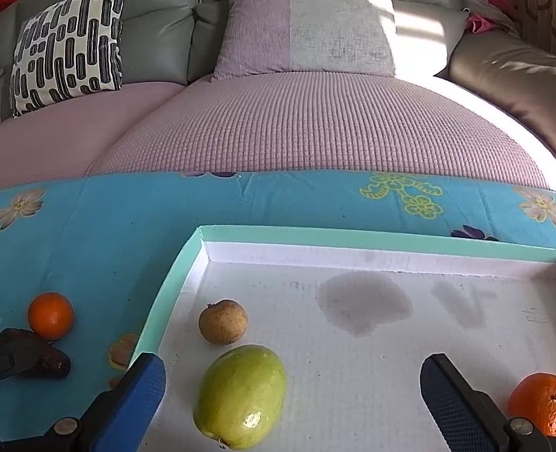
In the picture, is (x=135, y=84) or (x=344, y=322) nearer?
(x=344, y=322)

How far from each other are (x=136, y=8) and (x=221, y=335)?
3.354 ft

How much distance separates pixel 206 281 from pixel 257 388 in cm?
10.7

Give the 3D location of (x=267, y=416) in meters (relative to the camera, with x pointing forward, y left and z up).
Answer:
(0.123, 0.005, -0.079)

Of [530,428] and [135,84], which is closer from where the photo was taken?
[530,428]

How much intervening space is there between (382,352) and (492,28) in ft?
3.404

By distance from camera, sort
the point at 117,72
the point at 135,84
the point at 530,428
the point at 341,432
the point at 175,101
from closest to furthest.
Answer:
the point at 530,428 < the point at 341,432 < the point at 175,101 < the point at 117,72 < the point at 135,84

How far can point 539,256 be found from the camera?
0.194m

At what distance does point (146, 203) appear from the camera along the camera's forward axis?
0.302m

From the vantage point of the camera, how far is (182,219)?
279 millimetres

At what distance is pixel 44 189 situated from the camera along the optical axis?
1.142 feet

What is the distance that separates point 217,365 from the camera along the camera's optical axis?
0.134 meters

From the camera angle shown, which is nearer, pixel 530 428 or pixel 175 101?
pixel 530 428

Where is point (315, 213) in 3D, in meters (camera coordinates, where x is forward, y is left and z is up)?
(0.273, -0.031, 0.011)

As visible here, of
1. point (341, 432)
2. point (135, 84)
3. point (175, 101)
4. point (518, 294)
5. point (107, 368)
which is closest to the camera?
point (341, 432)

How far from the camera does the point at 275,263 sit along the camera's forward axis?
227 mm

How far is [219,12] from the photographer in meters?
0.761

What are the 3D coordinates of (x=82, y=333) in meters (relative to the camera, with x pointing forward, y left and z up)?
(0.192, 0.136, -0.070)

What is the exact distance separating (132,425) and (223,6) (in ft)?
3.149

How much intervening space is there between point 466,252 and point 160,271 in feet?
0.726

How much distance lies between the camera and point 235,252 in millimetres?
228

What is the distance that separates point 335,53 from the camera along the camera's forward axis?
60.5 centimetres

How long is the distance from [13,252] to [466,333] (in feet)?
1.313
